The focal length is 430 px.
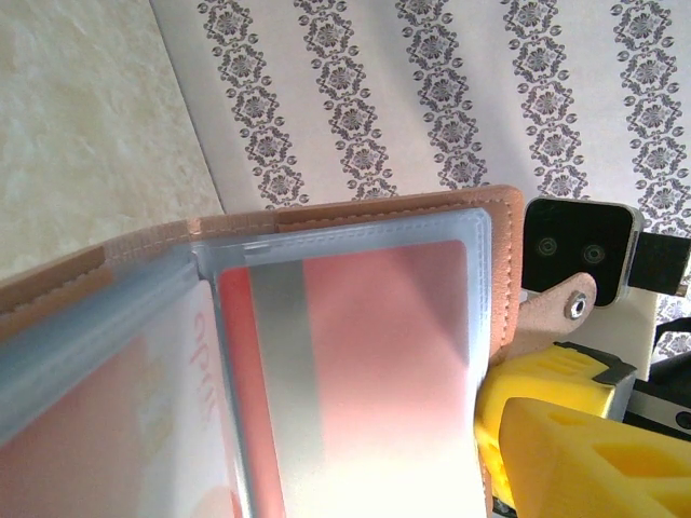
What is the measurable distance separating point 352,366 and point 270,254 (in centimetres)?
3.2

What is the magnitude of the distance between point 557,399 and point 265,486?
0.255 feet

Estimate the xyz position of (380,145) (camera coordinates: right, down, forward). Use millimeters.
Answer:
(62, -173, 626)

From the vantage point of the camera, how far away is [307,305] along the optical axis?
3.60 inches

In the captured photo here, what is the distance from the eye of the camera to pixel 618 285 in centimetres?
16.6

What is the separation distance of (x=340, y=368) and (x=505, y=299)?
0.048 meters

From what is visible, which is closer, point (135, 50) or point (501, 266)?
point (501, 266)

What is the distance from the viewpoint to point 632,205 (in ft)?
2.023

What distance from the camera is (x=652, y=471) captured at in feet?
0.226

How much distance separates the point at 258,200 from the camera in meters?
0.659

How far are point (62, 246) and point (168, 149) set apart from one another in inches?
8.95

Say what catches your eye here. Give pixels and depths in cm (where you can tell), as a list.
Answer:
- clear pocket sleeve [454,231]
- red card [378,345]: 9.8 cm

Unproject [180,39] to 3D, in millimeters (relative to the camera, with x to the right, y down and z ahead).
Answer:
(-228, -324, 610)

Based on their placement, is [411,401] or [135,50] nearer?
[411,401]

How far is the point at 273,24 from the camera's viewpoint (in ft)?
1.962

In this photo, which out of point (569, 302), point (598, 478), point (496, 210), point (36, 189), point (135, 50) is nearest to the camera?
point (598, 478)

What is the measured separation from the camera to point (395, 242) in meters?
0.094

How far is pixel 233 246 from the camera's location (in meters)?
0.086
